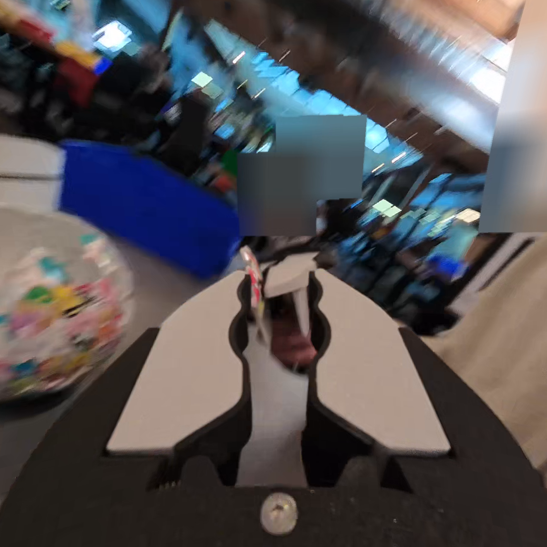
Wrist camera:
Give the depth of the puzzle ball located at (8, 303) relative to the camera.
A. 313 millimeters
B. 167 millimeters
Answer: B. 167 millimeters
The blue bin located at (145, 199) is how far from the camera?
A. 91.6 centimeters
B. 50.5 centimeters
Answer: B. 50.5 centimeters
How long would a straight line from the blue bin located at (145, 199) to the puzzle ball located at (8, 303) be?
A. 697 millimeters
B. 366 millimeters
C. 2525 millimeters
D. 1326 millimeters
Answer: B. 366 millimeters
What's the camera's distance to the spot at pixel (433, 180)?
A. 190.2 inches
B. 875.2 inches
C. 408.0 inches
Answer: A. 190.2 inches
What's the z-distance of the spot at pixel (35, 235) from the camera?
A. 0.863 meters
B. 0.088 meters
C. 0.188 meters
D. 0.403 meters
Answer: C. 0.188 meters
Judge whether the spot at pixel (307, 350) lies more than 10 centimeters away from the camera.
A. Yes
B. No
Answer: A. Yes
